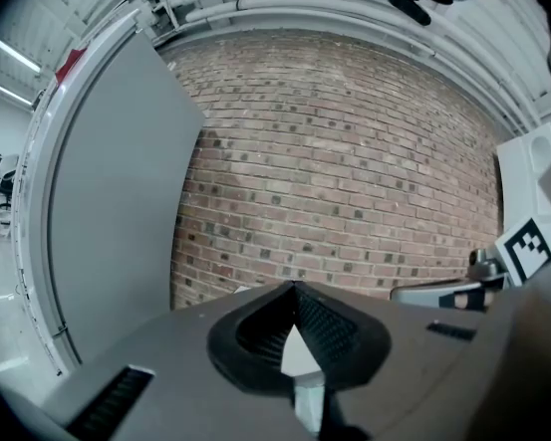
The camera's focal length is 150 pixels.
At what distance from the camera does point <188, 134> appear?
A: 116.2 centimeters
B: 246.9 centimeters
C: 54.6 centimeters
C
Taking 100 centimeters as the threshold, is point <283, 177> beyond it from the camera?
A: No
B: Yes
A
Farther one, point <423, 237> or point <218, 89>?
A: point <218, 89>
B: point <423, 237>
A
So how far away from us is point <398, 254> in this picture?
A: 55.5 centimeters
B: 99.3 centimeters
A
Is distance camera to point <212, 298> smaller than 40 centimeters?
A: No
B: Yes
A
How far from the camera would you say point <413, 129> is?
A: 476.4 centimeters
B: 110.6 centimeters
C: 53.3 centimeters
D: 229.5 centimeters
C
